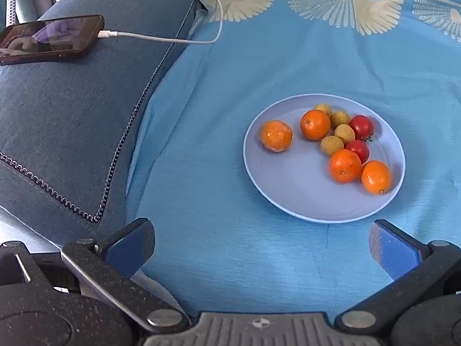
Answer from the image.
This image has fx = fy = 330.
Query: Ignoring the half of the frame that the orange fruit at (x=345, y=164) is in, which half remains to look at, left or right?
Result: left
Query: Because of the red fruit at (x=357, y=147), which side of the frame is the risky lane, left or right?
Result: right
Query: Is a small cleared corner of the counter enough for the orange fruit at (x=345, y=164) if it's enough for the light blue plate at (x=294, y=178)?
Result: yes
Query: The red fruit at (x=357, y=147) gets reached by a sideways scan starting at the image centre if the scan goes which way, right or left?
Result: right
